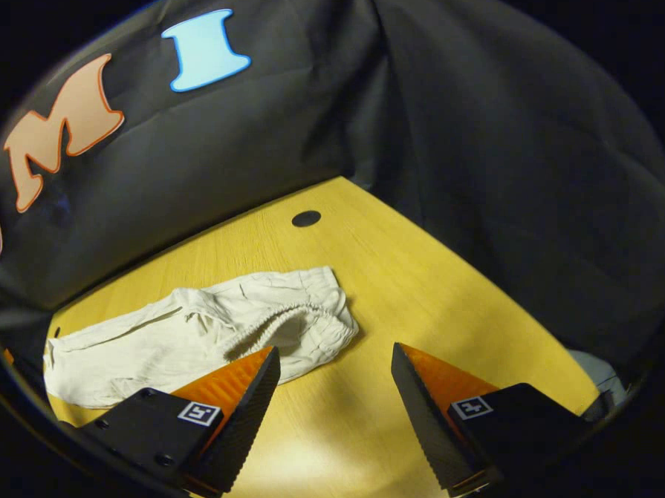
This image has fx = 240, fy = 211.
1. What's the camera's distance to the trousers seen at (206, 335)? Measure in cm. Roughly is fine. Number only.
23
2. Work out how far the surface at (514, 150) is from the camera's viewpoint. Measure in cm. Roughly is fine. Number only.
31
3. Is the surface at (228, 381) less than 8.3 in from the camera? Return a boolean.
True
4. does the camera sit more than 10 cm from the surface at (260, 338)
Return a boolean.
True
